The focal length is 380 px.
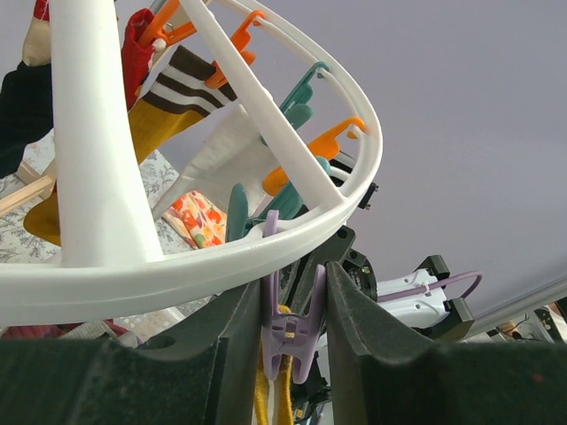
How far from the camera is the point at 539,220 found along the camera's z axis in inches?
30.15

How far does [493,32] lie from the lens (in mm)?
655

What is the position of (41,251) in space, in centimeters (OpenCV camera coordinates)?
(-36.6, 6.0, 58.8)

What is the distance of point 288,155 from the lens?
15.5 cm

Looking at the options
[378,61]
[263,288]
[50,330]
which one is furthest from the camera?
[378,61]

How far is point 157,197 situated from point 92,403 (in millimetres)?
830

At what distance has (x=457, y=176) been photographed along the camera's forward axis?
0.782 metres

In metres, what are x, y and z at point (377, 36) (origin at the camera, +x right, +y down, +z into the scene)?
(0.181, -0.335, 0.719)

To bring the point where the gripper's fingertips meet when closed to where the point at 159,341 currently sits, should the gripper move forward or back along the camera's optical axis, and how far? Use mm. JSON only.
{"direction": "back", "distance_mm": 75}

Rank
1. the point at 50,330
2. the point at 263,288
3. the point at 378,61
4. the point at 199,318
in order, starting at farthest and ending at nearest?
the point at 378,61
the point at 50,330
the point at 263,288
the point at 199,318

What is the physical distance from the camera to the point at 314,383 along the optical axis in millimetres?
687

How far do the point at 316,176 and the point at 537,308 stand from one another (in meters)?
0.912

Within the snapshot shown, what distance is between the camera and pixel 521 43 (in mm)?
648

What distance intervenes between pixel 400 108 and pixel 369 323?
2.458 feet

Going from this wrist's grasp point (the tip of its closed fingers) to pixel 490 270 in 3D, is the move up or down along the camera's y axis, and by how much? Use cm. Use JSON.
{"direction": "down", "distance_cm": 11.3}

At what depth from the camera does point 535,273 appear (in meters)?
0.813

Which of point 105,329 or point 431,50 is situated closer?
point 105,329

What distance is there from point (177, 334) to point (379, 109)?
0.765 metres

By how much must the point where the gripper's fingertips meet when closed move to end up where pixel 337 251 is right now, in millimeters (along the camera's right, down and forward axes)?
(35, 8, 125)

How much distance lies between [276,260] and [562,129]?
78.6 centimetres

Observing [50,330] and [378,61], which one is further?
[378,61]

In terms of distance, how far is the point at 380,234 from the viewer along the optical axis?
2.932ft

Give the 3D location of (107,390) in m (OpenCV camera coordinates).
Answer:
(-0.015, 0.016, 0.034)

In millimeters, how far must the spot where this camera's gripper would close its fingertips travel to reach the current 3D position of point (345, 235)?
139

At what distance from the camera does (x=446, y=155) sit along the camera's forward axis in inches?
30.31

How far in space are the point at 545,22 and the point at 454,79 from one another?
0.163 m

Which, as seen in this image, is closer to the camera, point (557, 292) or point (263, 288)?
point (263, 288)
